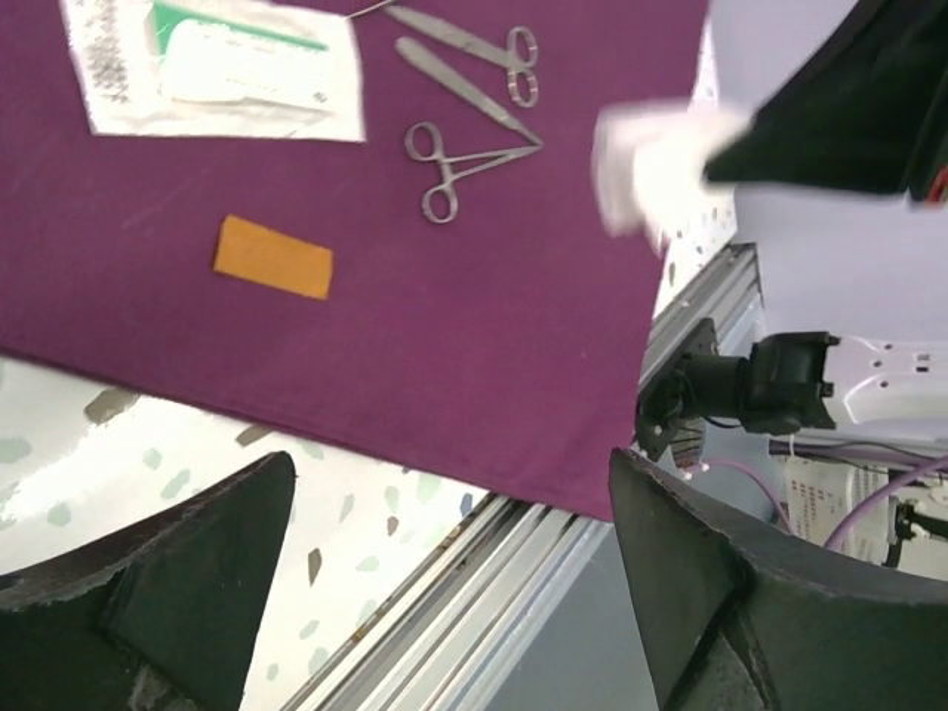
* **measured fingertip distance to the forceps near (448, 169):** 24 cm
